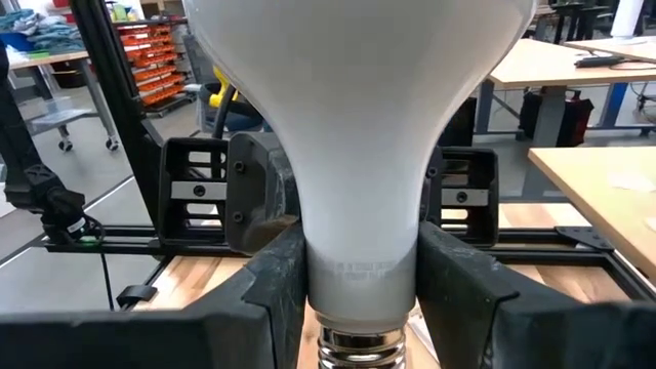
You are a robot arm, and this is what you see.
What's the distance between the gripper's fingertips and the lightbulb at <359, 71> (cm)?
5.8
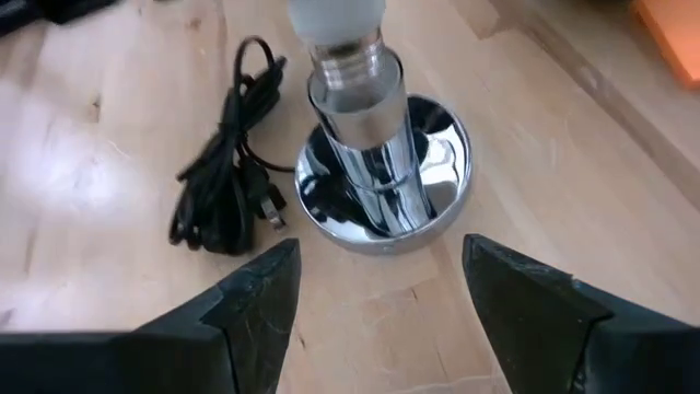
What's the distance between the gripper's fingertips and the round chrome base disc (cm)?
10.0
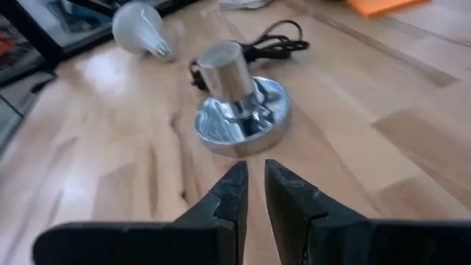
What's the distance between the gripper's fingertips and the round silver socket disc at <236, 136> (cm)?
11.0
